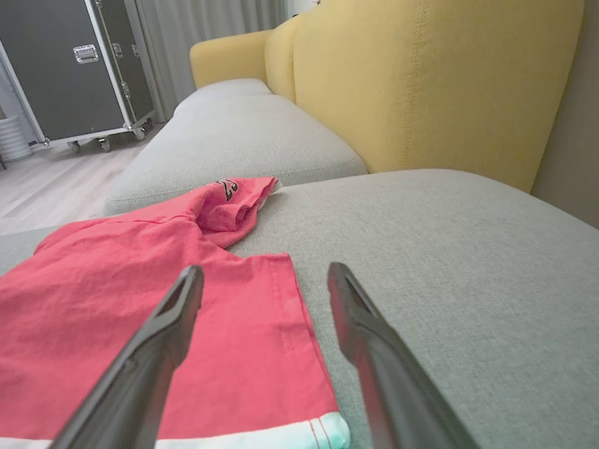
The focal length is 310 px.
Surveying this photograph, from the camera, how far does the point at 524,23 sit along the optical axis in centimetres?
51.2

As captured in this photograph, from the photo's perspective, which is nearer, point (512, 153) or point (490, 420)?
point (490, 420)

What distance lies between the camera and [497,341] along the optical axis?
20.1 cm

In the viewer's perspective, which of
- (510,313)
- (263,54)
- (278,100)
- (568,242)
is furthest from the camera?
(263,54)

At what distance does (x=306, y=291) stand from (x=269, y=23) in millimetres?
3500

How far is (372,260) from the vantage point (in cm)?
27.6

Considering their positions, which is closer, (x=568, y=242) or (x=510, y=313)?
(x=510, y=313)

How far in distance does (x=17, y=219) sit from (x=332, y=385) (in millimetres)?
1823

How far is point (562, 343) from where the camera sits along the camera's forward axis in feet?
0.653

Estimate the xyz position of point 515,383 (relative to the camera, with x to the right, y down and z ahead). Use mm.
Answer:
(119, 89, 176)

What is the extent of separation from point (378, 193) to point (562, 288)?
0.703ft

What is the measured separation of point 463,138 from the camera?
58.5 centimetres

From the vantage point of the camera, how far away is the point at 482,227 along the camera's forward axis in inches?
12.82

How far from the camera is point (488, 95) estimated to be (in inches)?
21.81

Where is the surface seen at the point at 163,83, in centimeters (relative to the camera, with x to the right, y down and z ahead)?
(-139.4, -145.0, 311.4)

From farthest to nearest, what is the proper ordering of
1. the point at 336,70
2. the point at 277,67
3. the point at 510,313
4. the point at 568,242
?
the point at 277,67, the point at 336,70, the point at 568,242, the point at 510,313

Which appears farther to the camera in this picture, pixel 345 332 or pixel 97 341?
pixel 97 341

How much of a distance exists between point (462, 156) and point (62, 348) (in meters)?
0.645

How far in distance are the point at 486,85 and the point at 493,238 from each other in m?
0.358

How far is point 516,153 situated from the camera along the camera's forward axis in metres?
0.616

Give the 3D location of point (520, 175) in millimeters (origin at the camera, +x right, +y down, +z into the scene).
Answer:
(417, -92, 640)

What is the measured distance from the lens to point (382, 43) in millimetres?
589

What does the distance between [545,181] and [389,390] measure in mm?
739
